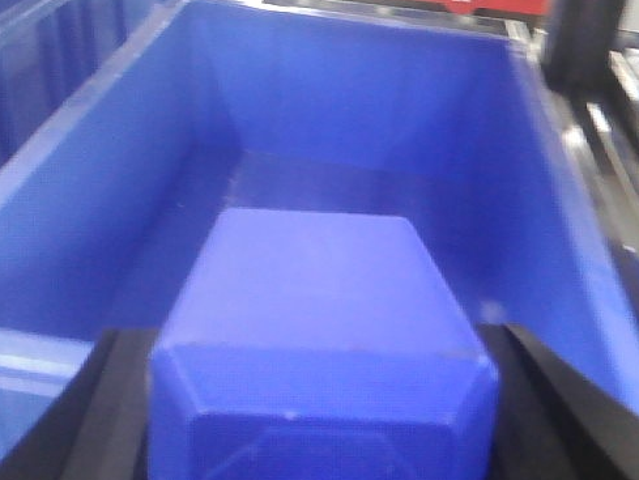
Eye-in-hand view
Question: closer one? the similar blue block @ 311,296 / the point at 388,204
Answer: The similar blue block @ 311,296 is in front.

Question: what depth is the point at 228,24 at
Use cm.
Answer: 62.8 centimeters, roughly.

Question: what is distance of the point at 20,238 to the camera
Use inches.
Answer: 14.8 inches or so.

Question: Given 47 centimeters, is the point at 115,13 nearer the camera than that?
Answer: No.

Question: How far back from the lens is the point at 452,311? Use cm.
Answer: Approximately 8.7 centimeters.

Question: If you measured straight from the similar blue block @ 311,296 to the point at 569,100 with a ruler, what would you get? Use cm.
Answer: Estimated: 93.9 centimeters.

